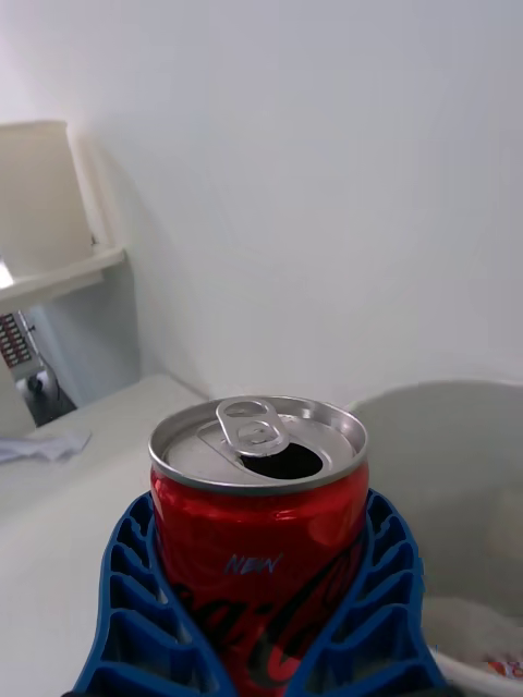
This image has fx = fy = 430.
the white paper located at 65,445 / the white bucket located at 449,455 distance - 61.8 centimeters.
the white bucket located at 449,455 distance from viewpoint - 34.2 centimeters.
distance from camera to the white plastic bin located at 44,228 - 80.6 centimeters.
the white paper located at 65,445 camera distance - 72.2 centimeters.
